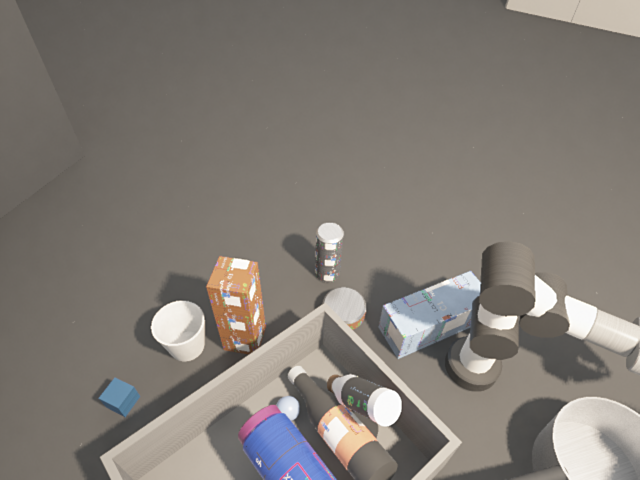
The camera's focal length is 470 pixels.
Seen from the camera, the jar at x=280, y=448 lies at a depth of 636 millimeters.
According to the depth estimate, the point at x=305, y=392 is 775 millimeters from the camera.
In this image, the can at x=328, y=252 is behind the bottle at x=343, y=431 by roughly 217 millimeters.
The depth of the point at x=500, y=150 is 1295 millimeters.
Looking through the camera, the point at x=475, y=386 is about 820 millimeters away.
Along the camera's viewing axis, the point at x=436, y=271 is 1015 millimeters out.
